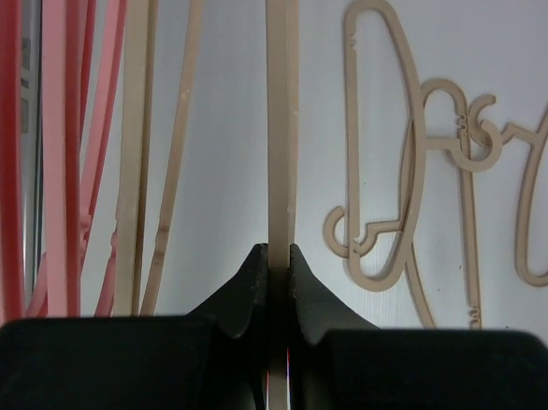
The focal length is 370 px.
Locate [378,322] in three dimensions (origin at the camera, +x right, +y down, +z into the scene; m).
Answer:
(0.153, 0.173, 0.533)

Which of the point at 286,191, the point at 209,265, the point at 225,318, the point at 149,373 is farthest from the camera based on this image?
the point at 209,265

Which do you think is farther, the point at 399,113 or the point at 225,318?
the point at 399,113

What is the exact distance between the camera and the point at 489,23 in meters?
0.544

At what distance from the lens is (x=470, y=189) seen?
1.777ft

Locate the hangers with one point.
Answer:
[281,121]

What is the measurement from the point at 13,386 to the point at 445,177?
0.581 meters

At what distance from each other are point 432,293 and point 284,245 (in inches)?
19.41

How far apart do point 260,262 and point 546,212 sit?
60.8 cm

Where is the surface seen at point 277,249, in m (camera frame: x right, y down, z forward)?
(0.001, 0.015, 0.122)

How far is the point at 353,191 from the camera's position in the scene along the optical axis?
52.3 cm

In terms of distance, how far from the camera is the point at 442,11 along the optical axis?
1.760 feet

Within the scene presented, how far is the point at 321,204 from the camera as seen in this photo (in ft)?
1.712

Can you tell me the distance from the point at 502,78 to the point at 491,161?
12.9 centimetres

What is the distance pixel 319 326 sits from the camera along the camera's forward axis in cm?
7.2

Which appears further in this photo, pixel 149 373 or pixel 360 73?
pixel 360 73

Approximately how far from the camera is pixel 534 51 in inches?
21.73

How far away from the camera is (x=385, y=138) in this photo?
530mm
